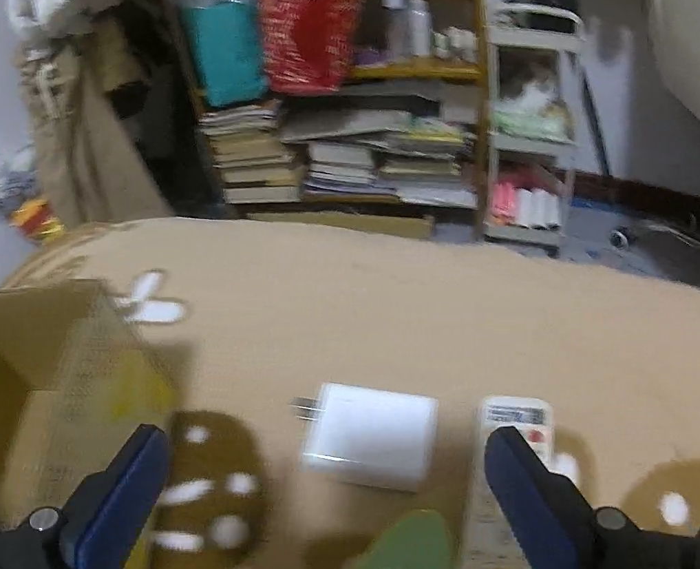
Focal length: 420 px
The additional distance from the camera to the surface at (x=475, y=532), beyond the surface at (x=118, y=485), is 102mm.
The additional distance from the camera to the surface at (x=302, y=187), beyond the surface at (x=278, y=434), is 815mm.
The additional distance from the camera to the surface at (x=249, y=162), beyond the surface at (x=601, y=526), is 954mm.
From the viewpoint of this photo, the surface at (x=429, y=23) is 832mm away.
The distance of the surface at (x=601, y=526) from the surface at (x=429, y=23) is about 1015mm.
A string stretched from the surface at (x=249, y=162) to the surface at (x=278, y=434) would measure 896mm.
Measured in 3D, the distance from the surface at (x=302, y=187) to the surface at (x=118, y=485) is 1026mm.
